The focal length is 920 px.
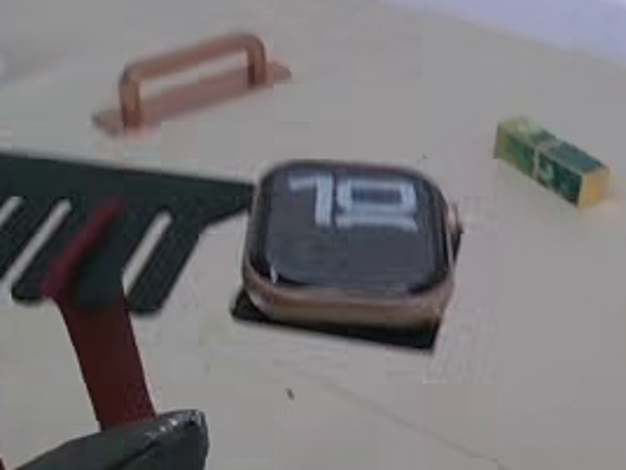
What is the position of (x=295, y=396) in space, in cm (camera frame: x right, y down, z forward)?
(-0.7, 6.5, 37.2)

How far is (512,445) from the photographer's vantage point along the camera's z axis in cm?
35.1

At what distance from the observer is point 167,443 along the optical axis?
0.303 feet

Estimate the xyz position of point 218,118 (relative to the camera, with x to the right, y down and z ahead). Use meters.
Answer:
(-0.055, -0.068, 0.575)

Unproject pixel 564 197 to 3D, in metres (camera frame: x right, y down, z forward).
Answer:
(0.139, -0.021, 0.504)

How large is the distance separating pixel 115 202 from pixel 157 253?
15 millimetres

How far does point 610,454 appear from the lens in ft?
1.14

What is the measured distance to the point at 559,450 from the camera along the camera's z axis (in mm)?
349

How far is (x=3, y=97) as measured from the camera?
593 millimetres

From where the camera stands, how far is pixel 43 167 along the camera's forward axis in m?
0.17

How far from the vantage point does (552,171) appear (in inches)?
19.89

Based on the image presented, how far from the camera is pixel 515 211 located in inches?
19.48

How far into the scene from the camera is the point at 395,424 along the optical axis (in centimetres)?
36.0
